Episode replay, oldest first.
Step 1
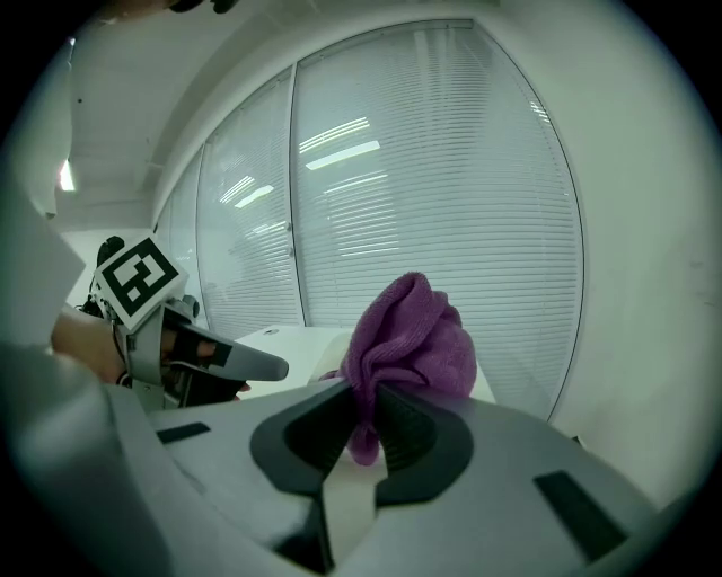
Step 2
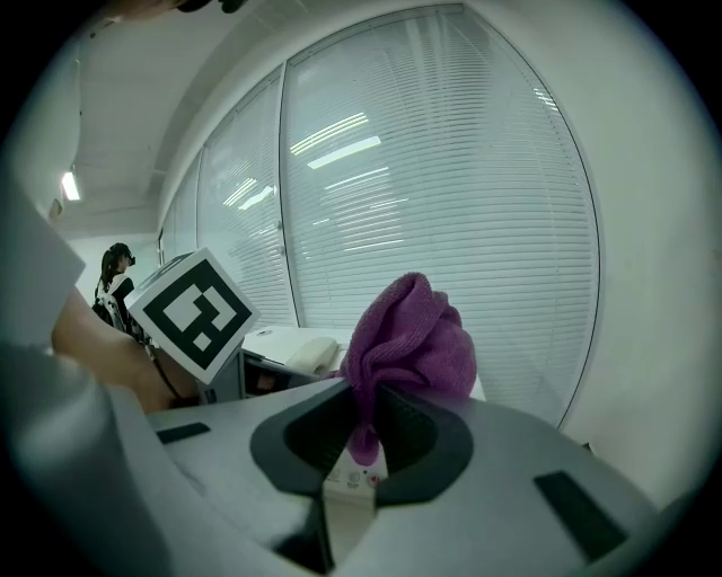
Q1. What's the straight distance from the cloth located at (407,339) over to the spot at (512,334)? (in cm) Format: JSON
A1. {"answer_cm": 54.8}

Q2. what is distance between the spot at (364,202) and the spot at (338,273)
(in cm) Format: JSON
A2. {"answer_cm": 26.0}

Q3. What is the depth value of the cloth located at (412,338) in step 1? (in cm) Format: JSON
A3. {"answer_cm": 8.8}

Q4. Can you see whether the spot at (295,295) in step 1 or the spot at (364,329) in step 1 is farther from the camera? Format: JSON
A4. {"answer": "spot at (295,295) in step 1"}

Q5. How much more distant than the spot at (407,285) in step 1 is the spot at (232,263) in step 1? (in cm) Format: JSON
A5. {"answer_cm": 77.8}

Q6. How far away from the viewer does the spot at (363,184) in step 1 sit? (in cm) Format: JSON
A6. {"answer_cm": 56.1}

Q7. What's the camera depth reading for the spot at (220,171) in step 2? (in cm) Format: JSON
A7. {"answer_cm": 83.6}

